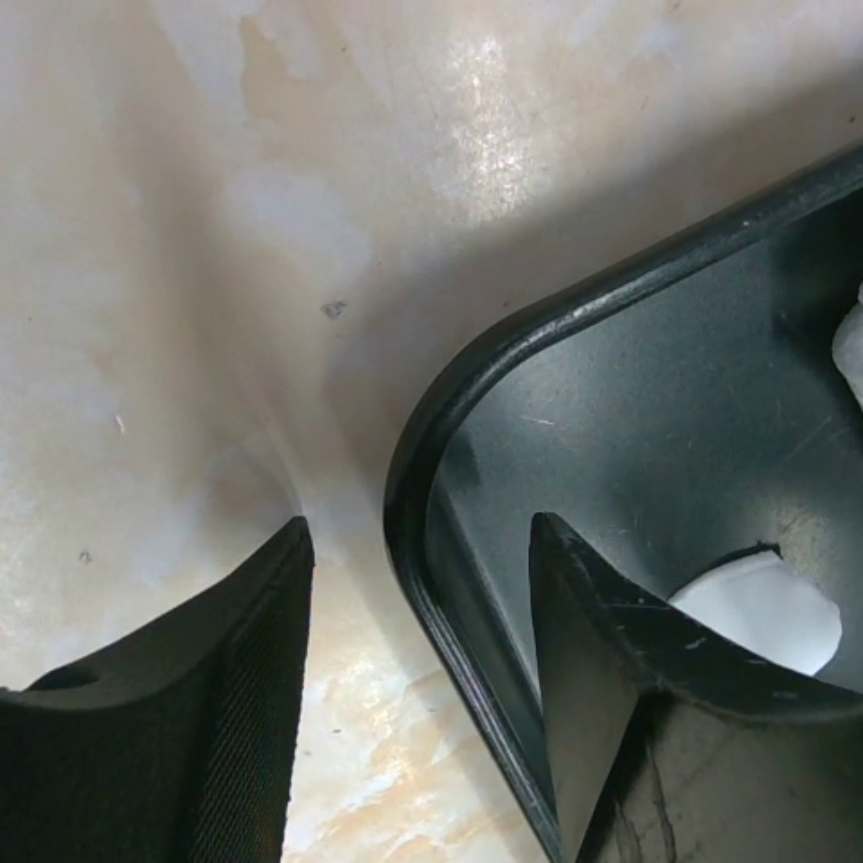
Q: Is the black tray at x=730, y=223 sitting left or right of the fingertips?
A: right
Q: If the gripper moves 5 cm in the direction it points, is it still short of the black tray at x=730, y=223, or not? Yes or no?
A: no
